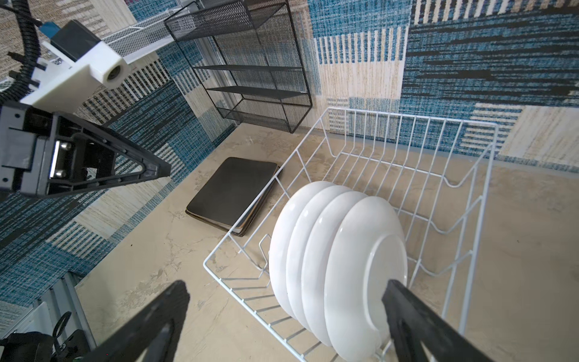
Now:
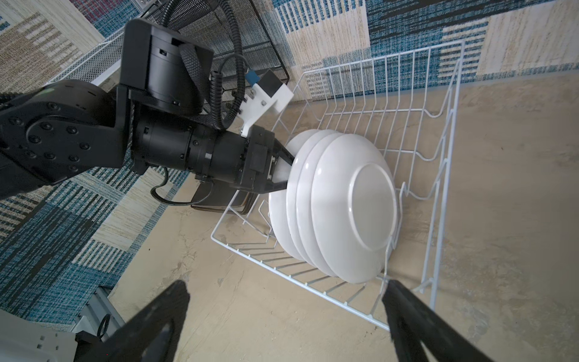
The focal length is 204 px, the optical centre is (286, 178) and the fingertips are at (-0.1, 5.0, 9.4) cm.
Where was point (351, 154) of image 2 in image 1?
[374, 222]
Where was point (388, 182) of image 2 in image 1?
[403, 254]
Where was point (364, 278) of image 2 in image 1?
[360, 355]
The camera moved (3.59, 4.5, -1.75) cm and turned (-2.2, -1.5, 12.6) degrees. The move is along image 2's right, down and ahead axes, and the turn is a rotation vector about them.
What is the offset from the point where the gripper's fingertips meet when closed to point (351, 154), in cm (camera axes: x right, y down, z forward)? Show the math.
Same point in image 1: (374, 222)
Lens distortion: small, but non-square pixels can throw off triangulation
Depth by eye: about 27.0 cm
Right of the camera: about 8.7 cm
Down from the camera: about -3.0 cm
From the fingertips = (right, down, depth) - fingertips = (8.7, -3.0, 27.0) - (-0.1, 5.0, 9.4) = (8.8, -8.0, 17.6) cm
If I closed now, would that point be between the fingertips? no
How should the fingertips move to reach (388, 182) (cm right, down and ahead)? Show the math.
Same point in image 1: (403, 254)
Lens distortion: small, but non-square pixels can throw off triangulation
Depth by eye: about 29.8 cm
Right of the camera = (x - centre x) * depth / focal length = (388 - 286) * 29.8 / 204 = 14.9 cm
Down from the camera = (y - centre y) * depth / focal length = (182 - 178) * 29.8 / 204 = 0.6 cm
From the fingertips = (right, down, depth) - fingertips = (14.9, 0.6, 29.8) - (-0.1, 5.0, 9.4) = (15.0, -4.4, 20.4) cm
If I closed now, would that point be between the fingertips? no
